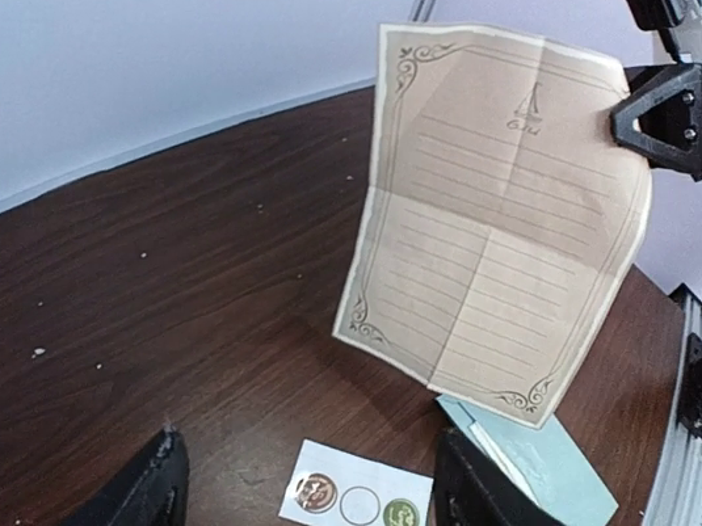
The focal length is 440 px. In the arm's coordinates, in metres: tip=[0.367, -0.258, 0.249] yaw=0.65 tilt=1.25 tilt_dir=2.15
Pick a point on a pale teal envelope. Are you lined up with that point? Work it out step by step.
Pale teal envelope: pixel (567, 487)
Where the gripper would land, going straight down: below the image
Gap right in the image: about 0.308 m
Gap up in the image: about 0.036 m
Image right, in the arm's axes = (cos(yaw), sin(yaw)) = (cos(0.65), sin(0.65)) = (0.796, 0.605)
Image up, in the arm's axes = (-sin(yaw), cos(yaw)) = (-0.605, 0.796)
Move = gap right * image right + gap up * image up = 0.308 * (0.796, 0.605) + 0.036 * (-0.605, 0.796) = (0.223, 0.215) m
Target = tip + move = (0.367, -0.258) + (0.223, 0.215) = (0.590, -0.043) m
Distance to move = sqrt(0.223^2 + 0.215^2) = 0.310 m
Lined up (within 0.02 m)? 0.310 >= 0.02, so no
